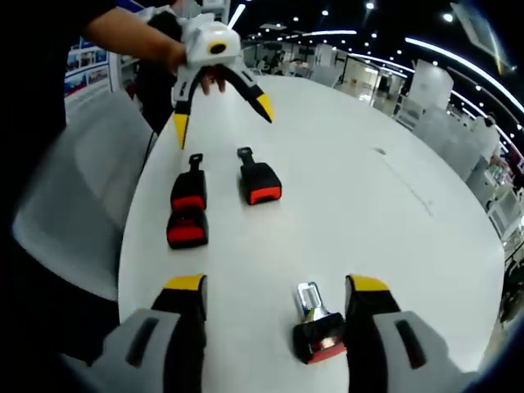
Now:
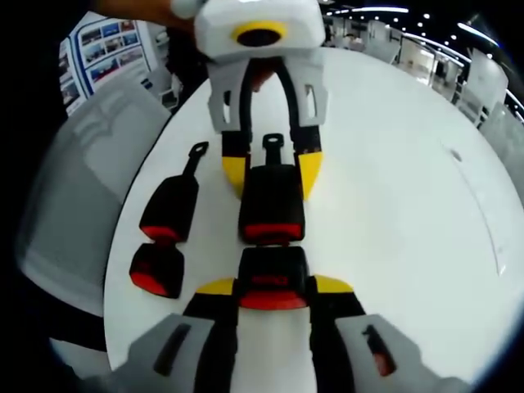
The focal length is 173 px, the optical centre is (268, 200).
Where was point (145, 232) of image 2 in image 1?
[174, 205]
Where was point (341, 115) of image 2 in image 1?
[290, 132]
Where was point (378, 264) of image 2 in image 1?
[328, 206]
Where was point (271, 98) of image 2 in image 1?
[238, 122]
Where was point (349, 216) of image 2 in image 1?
[303, 185]
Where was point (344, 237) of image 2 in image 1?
[303, 195]
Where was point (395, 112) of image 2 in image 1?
[330, 126]
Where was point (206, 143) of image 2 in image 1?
[201, 154]
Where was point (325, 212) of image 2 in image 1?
[289, 184]
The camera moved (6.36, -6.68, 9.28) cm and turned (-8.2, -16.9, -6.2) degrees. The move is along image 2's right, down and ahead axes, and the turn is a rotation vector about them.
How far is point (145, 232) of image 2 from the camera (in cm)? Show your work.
In image 1: (174, 205)
Lens distortion: too large to triangulate
Depth ≈ 13.7 cm
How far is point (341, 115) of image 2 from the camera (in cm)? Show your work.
In image 1: (290, 132)
Lens distortion: too large to triangulate
Depth ≈ 25.2 cm
